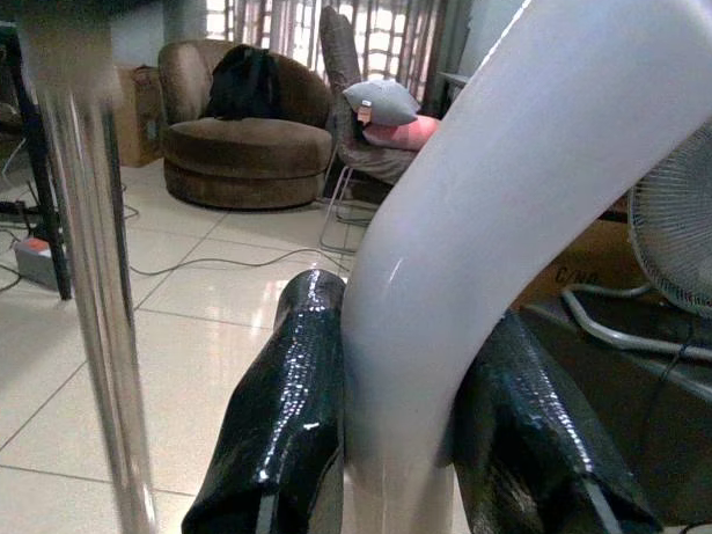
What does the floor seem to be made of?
The floor seems to be made of glossy tiles.
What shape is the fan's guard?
The fan's guard is round.
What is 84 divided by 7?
It's 12.
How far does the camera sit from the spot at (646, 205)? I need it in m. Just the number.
0.762
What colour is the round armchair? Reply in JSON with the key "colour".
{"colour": "brown"}
